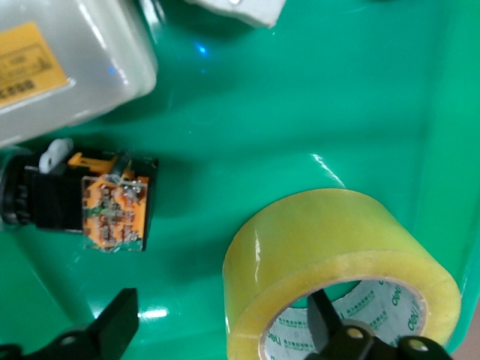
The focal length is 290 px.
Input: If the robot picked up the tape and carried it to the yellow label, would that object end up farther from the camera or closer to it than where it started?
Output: closer
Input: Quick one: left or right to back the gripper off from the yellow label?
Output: right
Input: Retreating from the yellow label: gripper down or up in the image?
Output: down
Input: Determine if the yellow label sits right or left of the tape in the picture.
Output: left
